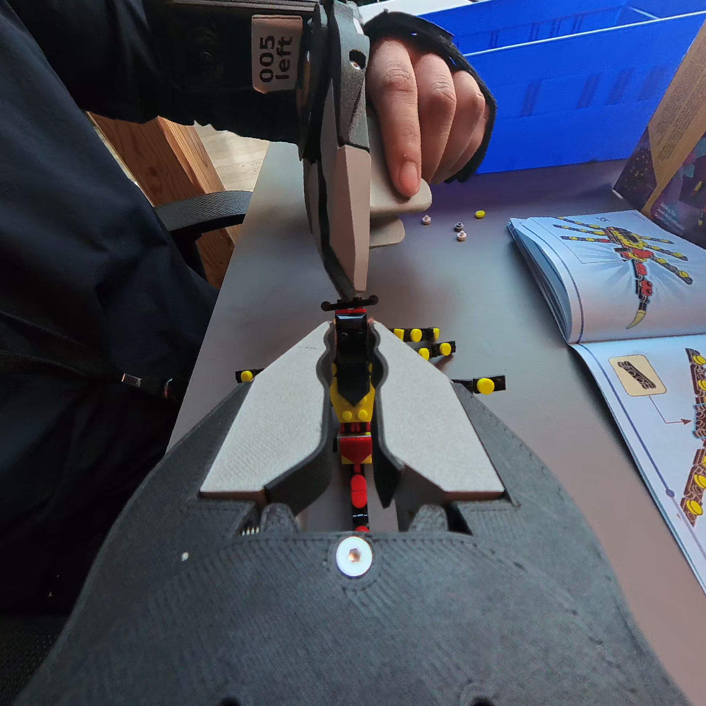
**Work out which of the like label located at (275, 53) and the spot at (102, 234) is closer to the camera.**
Pretty sure it's the like label located at (275, 53).

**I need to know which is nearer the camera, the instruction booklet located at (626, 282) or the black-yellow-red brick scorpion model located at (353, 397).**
The black-yellow-red brick scorpion model is nearer the lens.

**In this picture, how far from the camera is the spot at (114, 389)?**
0.241 m from the camera.

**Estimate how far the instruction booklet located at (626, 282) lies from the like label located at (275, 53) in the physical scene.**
Somewhere around 0.256 m.

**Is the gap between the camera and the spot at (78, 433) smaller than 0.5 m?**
Yes.

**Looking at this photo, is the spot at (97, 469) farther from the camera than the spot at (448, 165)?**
Yes.

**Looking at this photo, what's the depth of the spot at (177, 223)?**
The spot at (177, 223) sits about 0.457 m away.

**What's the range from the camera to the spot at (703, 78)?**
Depth: 0.195 m.

